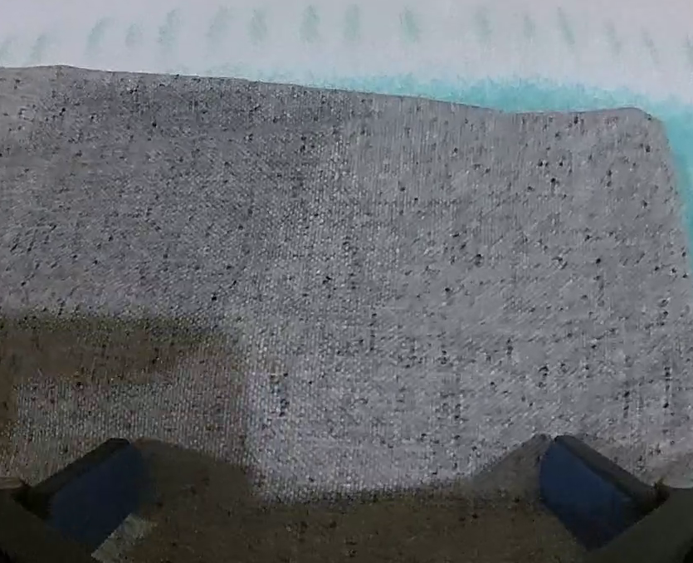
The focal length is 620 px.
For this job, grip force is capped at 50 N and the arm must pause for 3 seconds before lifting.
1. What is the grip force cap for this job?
50 N
2. Depth estimate for the spot at pixel [419, 179], please. In cm, please. Reply in plain English.
Looking through the camera, the spot at pixel [419, 179] is about 17.4 cm away.
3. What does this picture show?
A close-up of grey fabric with dark flecks, lying on a white and teal surface, seen from between a gripper's two jaws.
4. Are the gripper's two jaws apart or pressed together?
The two jaws are apart, with a wide gap between them.
5. depth from camera for the point at [253, 257]
In cm, please. Reply in plain English.
The range from the camera to the point at [253, 257] is 16.5 cm.
6. What's the length of the vector from the point at [253, 257] to the spot at pixel [521, 551]? In cm, please. Reply in plain English.
distance from the point at [253, 257] to the spot at pixel [521, 551] is roughly 10.1 cm
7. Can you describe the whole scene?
A piece of grey, dark-flecked fabric fills most of the view, with shadows falling across its lower part. Behind it is a pale surface with teal colouring and a row of faint teal marks along the top. Two dark gripper jaws with blue inner faces reach in from the bottom corners.
8. Would you say the spot at pixel [198, 279] or the spot at pixel [192, 7] is farther from the camera? Reply in plain English.
Of the spot at pixel [198, 279] and the spot at pixel [192, 7], the one with the larger depth is the spot at pixel [192, 7].
